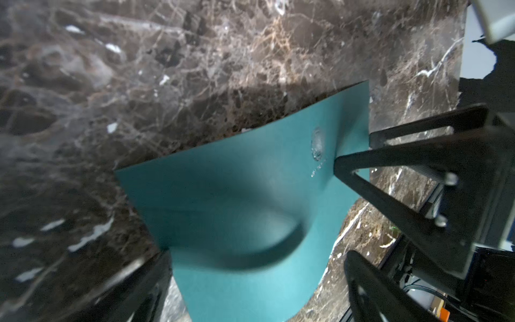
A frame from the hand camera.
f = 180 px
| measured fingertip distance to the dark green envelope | 2.8 cm. |
